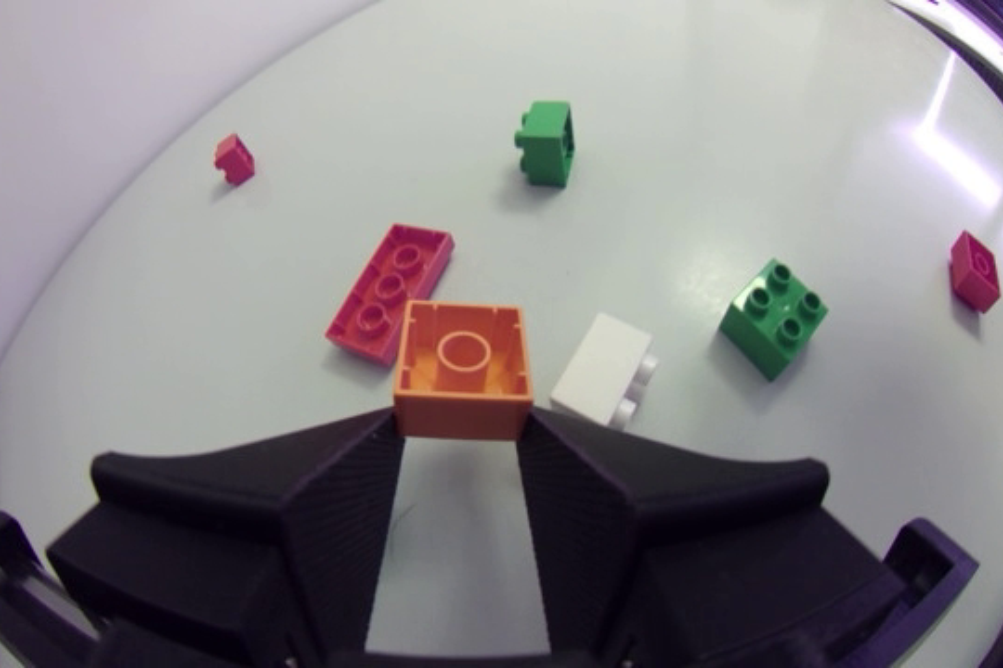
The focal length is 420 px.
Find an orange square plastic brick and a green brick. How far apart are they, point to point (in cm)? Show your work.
Orange square plastic brick: at (463, 372), depth ≈ 10.4 cm
Green brick: at (777, 312), depth ≈ 11.8 cm
Difference across the image ≈ 11.2 cm
Depth difference = 11.8 − 10.4 = 1.4 cm
Distance = √(difference across the image² + depth difference²) = √(11.2² + 1.4²) = 11.3 cm
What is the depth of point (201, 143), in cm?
38.5
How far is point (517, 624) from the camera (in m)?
0.11
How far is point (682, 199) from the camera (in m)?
0.18
